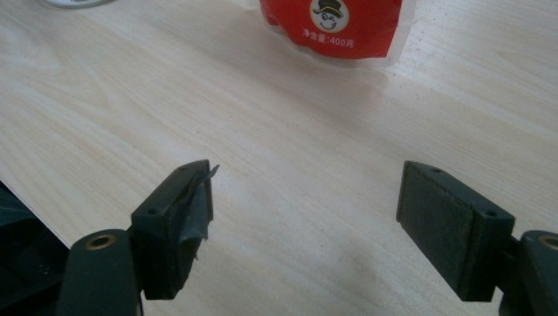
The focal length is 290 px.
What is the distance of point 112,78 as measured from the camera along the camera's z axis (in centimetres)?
18.6

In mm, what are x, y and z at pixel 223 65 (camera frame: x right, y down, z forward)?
(-37, -62, 191)

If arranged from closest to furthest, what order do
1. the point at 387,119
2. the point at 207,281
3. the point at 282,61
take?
the point at 207,281
the point at 387,119
the point at 282,61

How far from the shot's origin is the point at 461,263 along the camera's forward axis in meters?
0.070

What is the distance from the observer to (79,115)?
6.70 inches

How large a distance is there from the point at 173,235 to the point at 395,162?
124 mm

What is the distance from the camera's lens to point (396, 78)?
0.602 feet

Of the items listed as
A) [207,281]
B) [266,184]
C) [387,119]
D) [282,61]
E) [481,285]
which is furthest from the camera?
[282,61]

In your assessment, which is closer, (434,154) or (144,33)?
(434,154)

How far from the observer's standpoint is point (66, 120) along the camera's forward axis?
16.8 centimetres

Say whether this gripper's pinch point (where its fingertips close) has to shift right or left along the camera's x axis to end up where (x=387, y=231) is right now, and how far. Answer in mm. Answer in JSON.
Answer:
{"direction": "right", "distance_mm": 42}

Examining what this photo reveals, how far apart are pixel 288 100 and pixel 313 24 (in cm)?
4.5

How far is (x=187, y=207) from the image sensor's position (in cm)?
7.4

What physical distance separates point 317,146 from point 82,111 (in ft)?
0.468

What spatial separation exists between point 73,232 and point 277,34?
6.81 inches

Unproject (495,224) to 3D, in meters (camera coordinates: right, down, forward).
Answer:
(0.049, 0.015, 0.064)

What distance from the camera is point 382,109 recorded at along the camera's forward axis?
0.558ft

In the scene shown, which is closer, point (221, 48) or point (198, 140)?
point (198, 140)

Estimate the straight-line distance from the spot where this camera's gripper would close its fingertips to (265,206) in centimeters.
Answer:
3.5

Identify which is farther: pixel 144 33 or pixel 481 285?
pixel 144 33

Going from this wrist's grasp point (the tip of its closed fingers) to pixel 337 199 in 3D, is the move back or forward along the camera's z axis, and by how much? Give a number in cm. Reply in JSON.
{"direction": "forward", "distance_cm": 2.9}

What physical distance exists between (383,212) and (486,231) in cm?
7.4

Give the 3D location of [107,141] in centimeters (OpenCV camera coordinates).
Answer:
(-9.6, -0.9, 16.0)

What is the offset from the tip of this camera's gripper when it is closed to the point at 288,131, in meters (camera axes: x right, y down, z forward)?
(-0.003, -0.022, 0.050)

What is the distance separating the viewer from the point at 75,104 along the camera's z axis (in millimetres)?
175

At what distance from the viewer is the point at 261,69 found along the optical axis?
18.9cm

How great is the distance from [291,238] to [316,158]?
0.149 feet
